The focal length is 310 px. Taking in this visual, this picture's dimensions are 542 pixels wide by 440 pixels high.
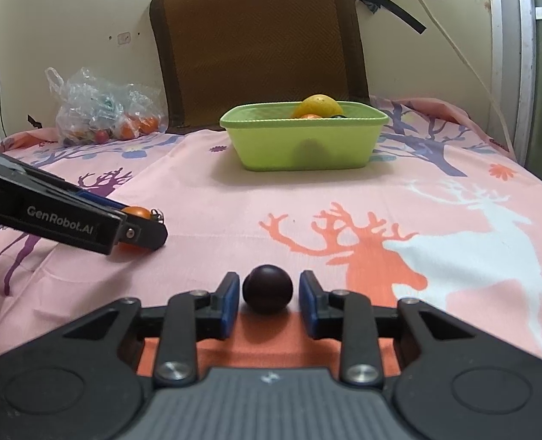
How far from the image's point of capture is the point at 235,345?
0.14m

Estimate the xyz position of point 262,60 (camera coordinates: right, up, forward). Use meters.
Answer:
(-0.015, 0.283, 0.519)

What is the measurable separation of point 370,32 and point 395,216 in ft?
1.41

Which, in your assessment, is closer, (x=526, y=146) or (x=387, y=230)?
(x=387, y=230)

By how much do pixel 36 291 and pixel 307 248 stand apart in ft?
0.59

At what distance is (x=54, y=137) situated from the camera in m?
0.64

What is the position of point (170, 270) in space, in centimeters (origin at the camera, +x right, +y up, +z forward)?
(-6.1, -3.1, 18.8)

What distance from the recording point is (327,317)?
0.317ft

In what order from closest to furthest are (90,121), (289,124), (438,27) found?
(289,124) < (438,27) < (90,121)

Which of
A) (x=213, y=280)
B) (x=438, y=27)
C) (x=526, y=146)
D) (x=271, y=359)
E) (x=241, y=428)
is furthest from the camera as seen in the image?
(x=526, y=146)

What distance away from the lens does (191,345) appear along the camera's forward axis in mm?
69

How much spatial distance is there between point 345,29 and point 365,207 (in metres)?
0.40

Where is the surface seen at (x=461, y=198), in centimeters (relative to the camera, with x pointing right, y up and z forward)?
(16.2, 1.7, 23.7)

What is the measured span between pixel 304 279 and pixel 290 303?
30mm

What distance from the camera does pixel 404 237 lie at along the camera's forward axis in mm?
195

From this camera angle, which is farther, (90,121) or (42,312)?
(90,121)

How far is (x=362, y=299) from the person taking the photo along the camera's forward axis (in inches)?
3.70

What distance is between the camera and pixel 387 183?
0.27 meters

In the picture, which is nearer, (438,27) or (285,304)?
(285,304)

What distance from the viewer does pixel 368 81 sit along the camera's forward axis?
0.52 meters

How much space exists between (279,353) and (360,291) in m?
0.06

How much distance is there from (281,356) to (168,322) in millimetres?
72

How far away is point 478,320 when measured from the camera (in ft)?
0.42
